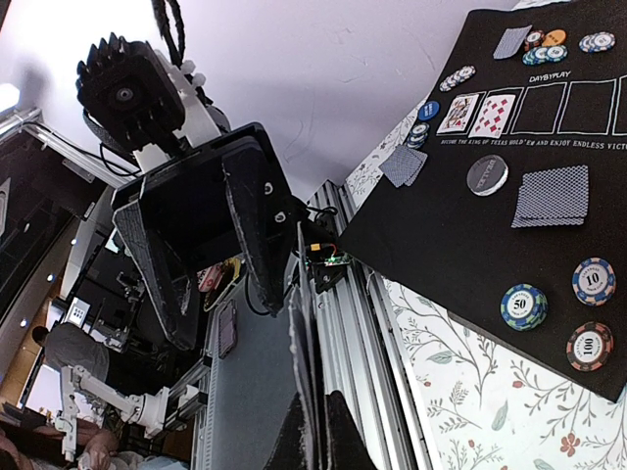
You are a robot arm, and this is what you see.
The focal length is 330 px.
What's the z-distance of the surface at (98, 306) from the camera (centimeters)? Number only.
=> 310.3
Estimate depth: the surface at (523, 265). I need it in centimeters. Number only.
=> 29.7
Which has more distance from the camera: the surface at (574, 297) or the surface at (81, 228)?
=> surface at (81, 228)
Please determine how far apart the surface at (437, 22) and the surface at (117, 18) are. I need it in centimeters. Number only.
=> 67.4
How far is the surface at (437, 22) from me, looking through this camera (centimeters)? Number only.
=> 59.0
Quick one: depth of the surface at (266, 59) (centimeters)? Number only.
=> 62.3
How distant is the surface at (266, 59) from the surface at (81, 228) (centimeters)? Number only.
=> 425.1
